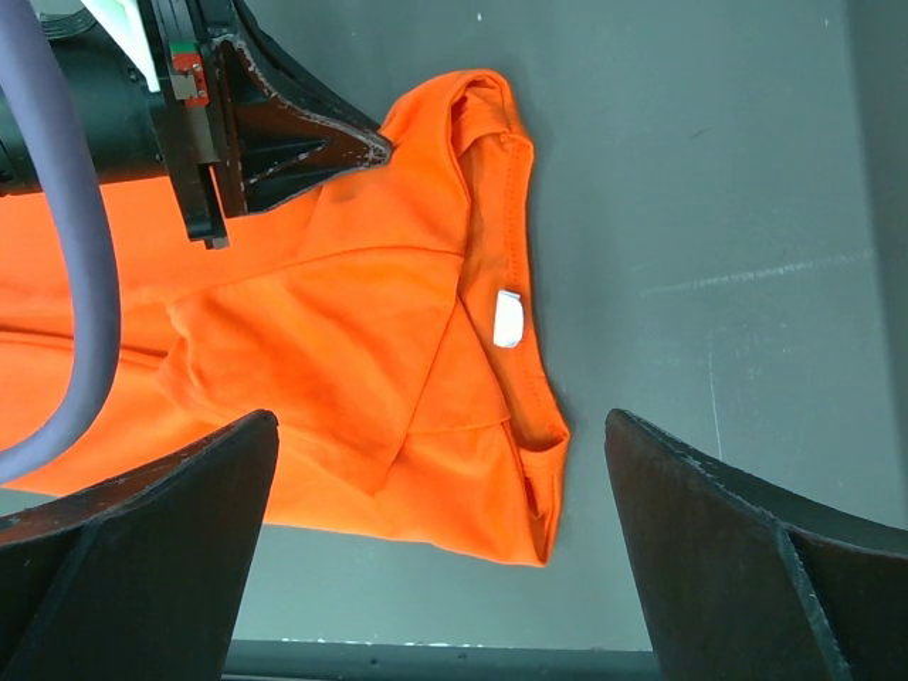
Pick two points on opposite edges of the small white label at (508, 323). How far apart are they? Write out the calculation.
Physical size ≈ 2.7 cm
Opposite edges: (506, 348), (512, 293)
Size in the image = sqrt((512 - 506)^2 + (348 - 293)^2) = 55 px
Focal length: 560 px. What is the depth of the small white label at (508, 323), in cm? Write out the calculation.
Distance = focal length * physical size / size in the image = 560 * 2.7 / 55 = 27.5 cm
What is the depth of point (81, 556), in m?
0.069
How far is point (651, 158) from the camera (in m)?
0.256
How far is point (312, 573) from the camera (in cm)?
33.8
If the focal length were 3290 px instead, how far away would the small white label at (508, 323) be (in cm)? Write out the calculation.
Distance = focal length * physical size / size in the image = 3290 * 2.7 / 55 = 161.5 cm
